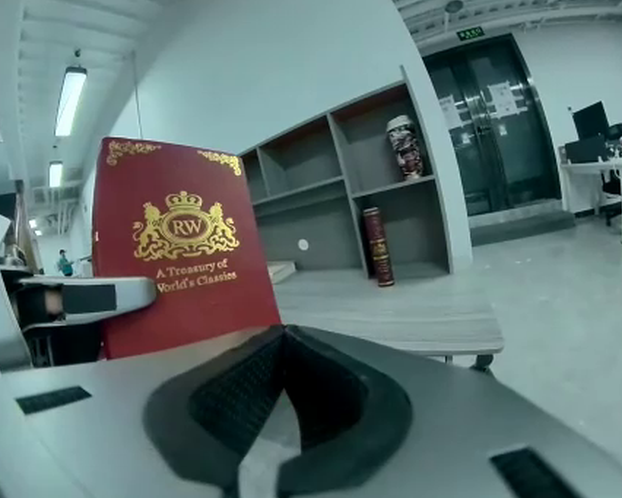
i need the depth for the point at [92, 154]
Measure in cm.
209.7

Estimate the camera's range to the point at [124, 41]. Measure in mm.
979

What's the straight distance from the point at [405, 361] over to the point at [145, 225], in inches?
8.3

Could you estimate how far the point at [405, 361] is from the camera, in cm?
7.9

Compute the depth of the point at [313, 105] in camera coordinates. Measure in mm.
734

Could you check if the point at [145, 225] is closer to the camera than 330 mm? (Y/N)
Y

